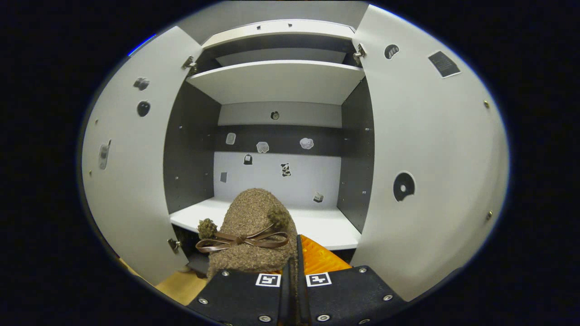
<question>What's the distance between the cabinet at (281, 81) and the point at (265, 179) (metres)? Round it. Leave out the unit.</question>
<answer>0.40</answer>
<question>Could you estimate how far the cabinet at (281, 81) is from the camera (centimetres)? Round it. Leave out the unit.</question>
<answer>36</answer>
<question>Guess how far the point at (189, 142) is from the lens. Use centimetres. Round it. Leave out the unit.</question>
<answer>37</answer>
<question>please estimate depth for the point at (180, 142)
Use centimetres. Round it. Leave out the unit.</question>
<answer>33</answer>
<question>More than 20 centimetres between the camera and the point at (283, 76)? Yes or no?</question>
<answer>yes</answer>
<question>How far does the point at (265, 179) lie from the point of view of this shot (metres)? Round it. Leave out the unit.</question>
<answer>0.54</answer>
